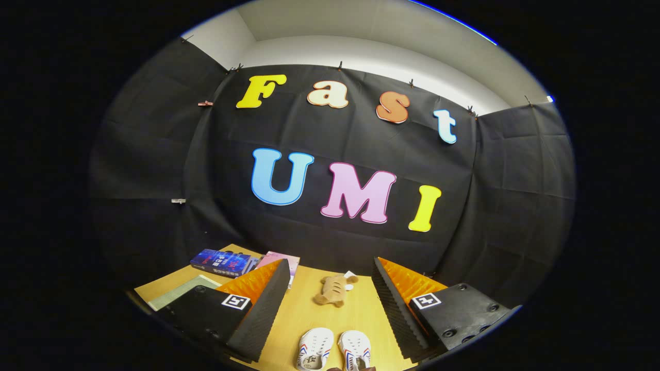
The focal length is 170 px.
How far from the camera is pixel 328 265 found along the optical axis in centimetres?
87.9

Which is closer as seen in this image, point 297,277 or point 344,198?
point 297,277

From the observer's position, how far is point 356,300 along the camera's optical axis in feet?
1.84

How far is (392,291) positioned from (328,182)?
789 mm

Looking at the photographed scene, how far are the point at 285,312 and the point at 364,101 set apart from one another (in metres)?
1.22

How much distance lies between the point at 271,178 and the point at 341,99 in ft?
2.14

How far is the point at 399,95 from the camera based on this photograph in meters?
0.84

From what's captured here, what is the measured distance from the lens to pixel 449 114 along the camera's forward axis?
83.5cm

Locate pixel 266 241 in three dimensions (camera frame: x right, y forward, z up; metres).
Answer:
(-0.398, 0.897, -0.335)

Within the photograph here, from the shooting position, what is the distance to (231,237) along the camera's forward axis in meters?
0.94

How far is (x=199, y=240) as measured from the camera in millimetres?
843

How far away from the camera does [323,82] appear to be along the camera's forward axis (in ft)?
2.77

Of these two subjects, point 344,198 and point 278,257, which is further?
point 344,198

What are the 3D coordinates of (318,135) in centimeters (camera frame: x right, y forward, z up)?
(-8.8, 85.8, 35.0)

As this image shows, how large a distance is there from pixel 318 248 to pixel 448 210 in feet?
2.67

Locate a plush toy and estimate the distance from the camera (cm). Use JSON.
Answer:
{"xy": [334, 289], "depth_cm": 55.7}

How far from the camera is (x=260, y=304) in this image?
6.7 centimetres

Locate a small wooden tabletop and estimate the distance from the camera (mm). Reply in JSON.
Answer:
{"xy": [309, 315], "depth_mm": 437}
